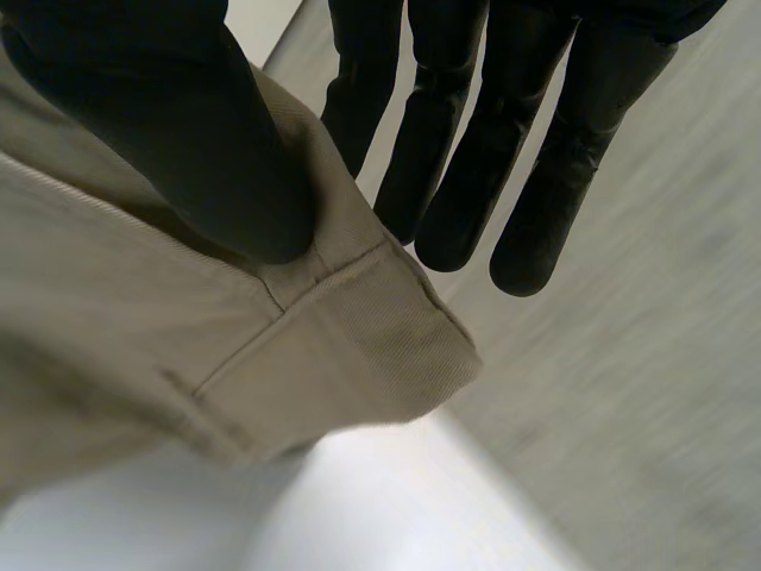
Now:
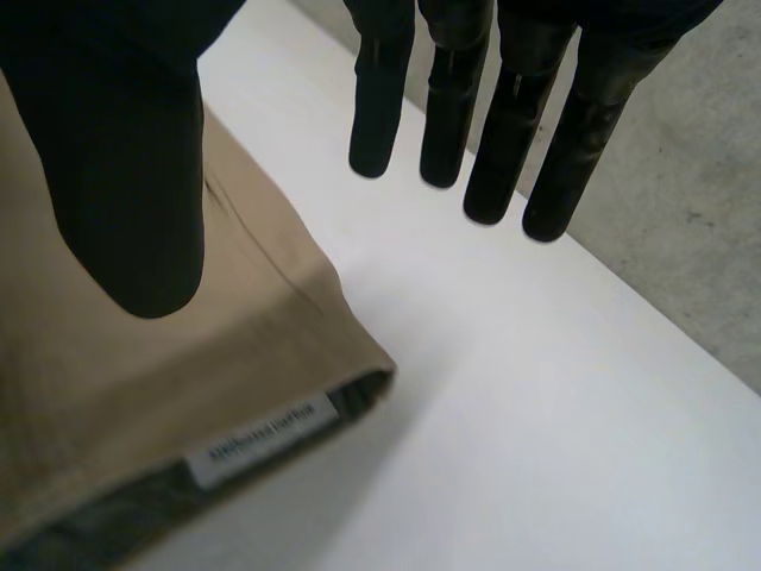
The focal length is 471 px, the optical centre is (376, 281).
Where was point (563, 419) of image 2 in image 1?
out of view
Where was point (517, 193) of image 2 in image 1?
[505, 494]
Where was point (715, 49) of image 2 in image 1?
[684, 402]
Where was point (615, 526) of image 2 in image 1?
out of view
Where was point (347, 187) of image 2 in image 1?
[340, 507]
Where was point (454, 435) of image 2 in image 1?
out of view
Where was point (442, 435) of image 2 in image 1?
out of view
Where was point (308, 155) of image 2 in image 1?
[307, 466]
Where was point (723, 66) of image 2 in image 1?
[693, 418]
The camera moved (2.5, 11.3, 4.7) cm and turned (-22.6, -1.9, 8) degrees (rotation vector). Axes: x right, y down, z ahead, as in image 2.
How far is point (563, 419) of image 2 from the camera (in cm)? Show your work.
Same point in image 1: out of view, so can't triangulate
Estimated depth ≈ 36.3 cm
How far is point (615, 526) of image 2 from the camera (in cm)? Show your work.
Same point in image 1: out of view, so can't triangulate
Estimated depth ≈ 32.7 cm
